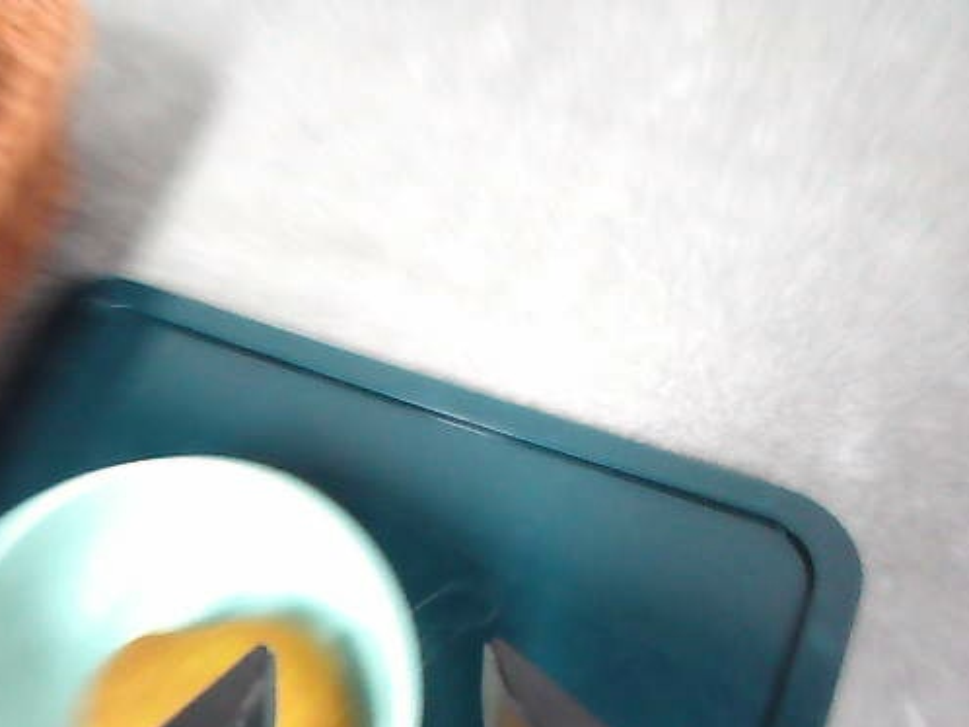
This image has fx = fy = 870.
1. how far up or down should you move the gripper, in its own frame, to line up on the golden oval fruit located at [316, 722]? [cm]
down 6.5
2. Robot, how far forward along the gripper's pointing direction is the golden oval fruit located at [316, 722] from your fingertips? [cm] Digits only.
7.4
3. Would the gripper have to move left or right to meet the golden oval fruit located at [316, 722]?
left
